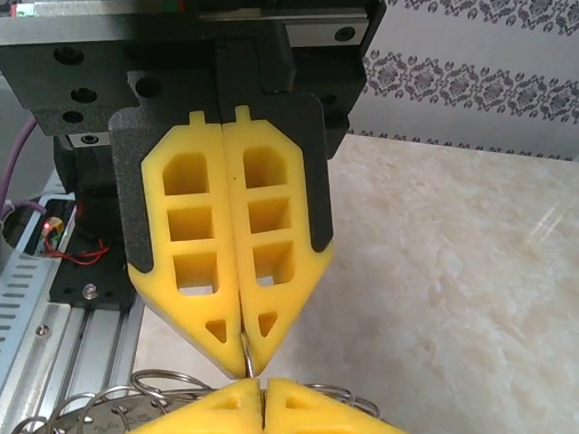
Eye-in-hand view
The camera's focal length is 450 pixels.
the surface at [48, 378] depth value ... 0.323 metres
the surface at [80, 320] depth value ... 0.366 metres
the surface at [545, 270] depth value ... 0.535 metres
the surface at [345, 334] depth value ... 0.410 metres
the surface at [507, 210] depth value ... 0.614 metres
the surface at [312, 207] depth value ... 0.111 metres
